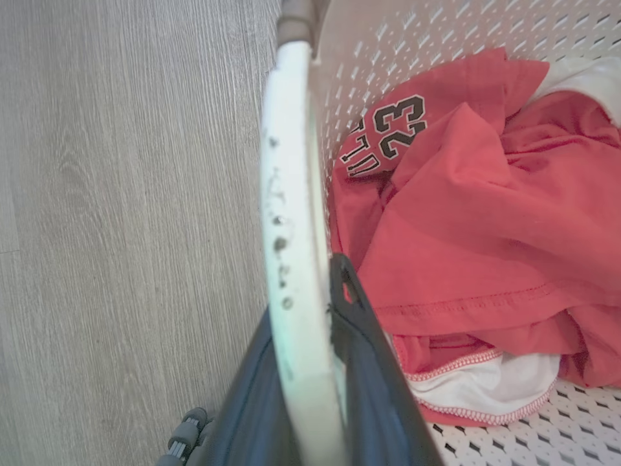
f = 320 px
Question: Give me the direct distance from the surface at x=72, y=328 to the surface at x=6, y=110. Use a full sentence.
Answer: The surface at x=6, y=110 lies at a distance from the surface at x=72, y=328 of about 262 millimeters.

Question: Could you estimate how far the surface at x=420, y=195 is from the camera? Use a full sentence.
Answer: The surface at x=420, y=195 is at a depth of 143 millimeters.

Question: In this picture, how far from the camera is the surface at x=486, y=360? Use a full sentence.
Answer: The estimated depth of the surface at x=486, y=360 from the camera is 165 millimeters.

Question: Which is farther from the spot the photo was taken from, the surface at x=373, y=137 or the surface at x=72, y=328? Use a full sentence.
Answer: Between the surface at x=373, y=137 and the surface at x=72, y=328, the greater distance from the camera belongs to the surface at x=72, y=328.

